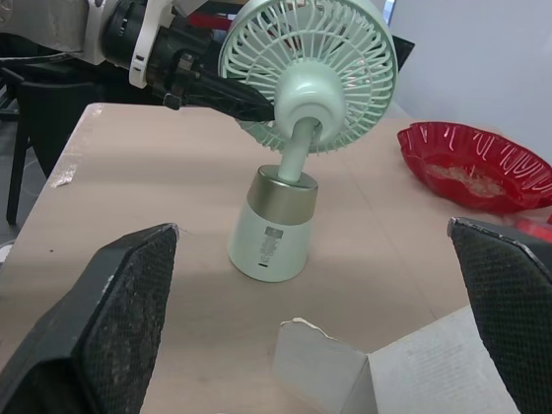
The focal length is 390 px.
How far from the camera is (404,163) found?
0.594 meters

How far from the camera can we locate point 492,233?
8.2 centimetres

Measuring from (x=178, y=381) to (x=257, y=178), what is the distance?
0.548 ft

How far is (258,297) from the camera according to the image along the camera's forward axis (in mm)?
347

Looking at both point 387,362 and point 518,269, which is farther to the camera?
point 387,362

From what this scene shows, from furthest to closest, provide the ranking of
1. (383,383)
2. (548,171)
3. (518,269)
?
(548,171) → (383,383) → (518,269)

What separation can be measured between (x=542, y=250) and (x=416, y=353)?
14.7cm

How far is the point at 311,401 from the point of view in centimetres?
27.4

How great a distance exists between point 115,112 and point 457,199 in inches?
20.49

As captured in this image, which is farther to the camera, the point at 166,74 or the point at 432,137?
the point at 432,137

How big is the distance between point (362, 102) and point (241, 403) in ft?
0.818

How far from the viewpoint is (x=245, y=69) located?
0.977 ft

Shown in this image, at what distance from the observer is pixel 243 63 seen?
29.4 centimetres

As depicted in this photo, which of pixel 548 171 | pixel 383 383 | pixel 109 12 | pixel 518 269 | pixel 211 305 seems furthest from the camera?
pixel 548 171

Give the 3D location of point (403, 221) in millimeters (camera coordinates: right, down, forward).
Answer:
(157, 17, 469)

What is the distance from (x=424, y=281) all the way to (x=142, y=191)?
1.070ft

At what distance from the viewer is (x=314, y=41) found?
0.285 metres

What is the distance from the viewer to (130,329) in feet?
0.232

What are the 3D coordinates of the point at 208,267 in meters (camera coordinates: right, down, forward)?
(-0.064, 0.057, 0.368)

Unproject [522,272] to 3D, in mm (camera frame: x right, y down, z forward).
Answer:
(46, 12, 71)

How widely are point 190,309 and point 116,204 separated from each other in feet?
0.557

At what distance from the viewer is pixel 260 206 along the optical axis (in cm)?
33.1
